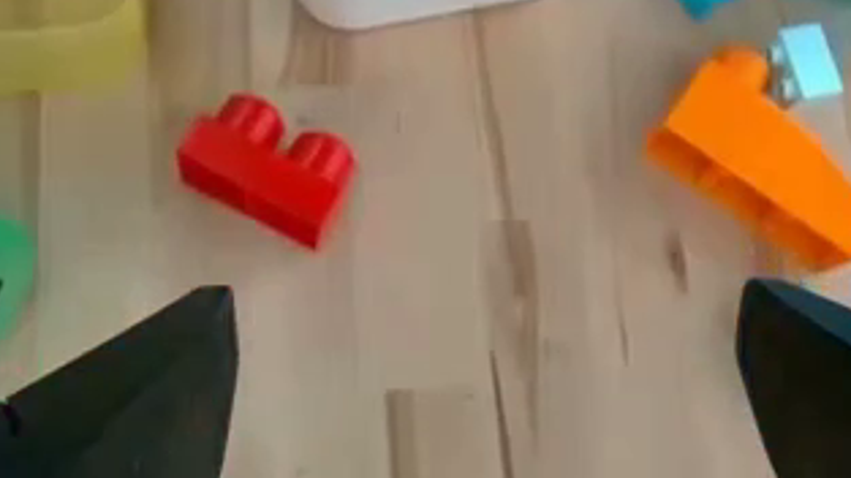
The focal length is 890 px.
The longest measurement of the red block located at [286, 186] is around 62 millimetres.
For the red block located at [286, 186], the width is 38 millimetres.
